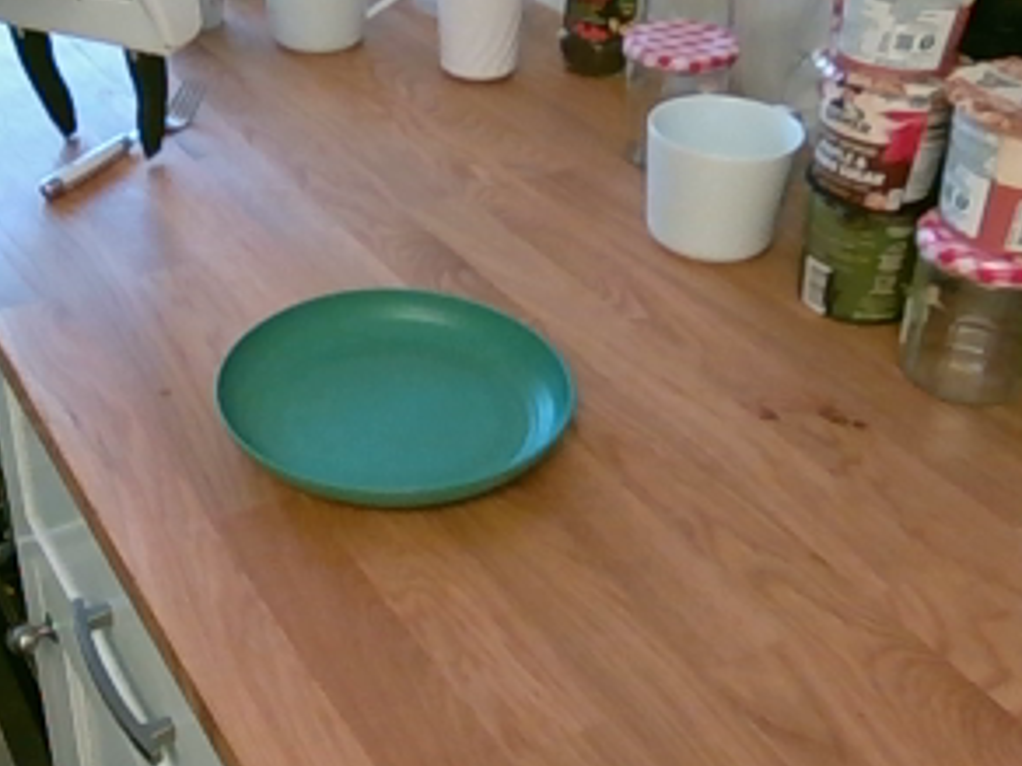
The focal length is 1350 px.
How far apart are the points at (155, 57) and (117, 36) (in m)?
0.03
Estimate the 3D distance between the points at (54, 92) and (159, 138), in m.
0.10
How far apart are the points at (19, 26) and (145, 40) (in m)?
0.14
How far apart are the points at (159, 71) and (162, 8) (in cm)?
8.0
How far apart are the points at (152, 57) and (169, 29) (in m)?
0.05
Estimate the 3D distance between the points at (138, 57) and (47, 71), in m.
0.10
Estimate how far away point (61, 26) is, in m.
0.97
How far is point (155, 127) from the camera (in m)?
1.00
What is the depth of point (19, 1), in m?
0.98
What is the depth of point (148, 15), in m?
0.91
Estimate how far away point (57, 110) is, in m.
1.05
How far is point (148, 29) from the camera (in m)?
0.93
